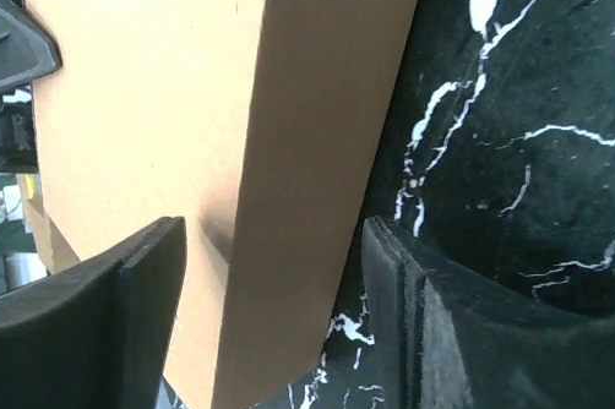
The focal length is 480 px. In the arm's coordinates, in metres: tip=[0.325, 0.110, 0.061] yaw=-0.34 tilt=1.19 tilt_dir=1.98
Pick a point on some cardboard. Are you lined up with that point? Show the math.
Cardboard: pixel (227, 14)
Going straight down, the gripper lands at: (271, 226)
Gap right in the image ≈ 0.007 m (as if seen from straight overhead; perspective puts the point's pixel left of the landing spot)
Gap up in the image ≈ 0.061 m
Image right, in the arm's axes = (cos(yaw), sin(yaw)) = (cos(-0.34), sin(-0.34)) = (0.943, -0.333)
Image up, in the arm's axes = (-sin(yaw), cos(yaw)) = (0.333, 0.943)
Move = gap right * image right + gap up * image up = 0.007 * (0.943, -0.333) + 0.061 * (0.333, 0.943) = (0.027, 0.055) m
Target = tip + move = (0.325, 0.110) + (0.027, 0.055) = (0.352, 0.165) m
Length of the move = sqrt(0.027^2 + 0.055^2) = 0.061 m
Lined up (within 0.02 m)? 0.061 >= 0.02, so no
